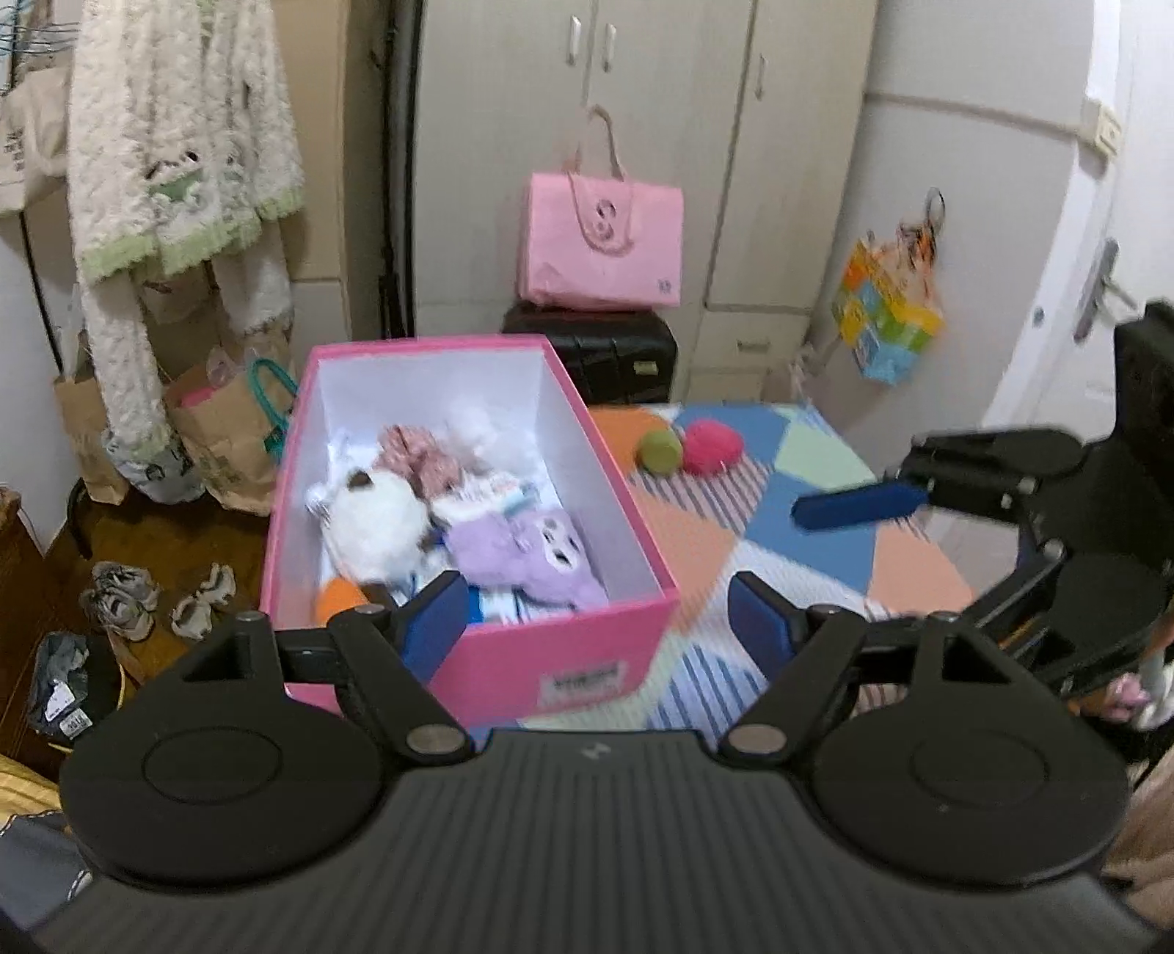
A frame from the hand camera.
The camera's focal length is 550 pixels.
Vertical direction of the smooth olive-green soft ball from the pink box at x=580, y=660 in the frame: up
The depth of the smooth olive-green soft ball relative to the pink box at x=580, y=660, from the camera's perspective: farther.
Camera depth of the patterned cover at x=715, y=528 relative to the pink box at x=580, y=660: farther.
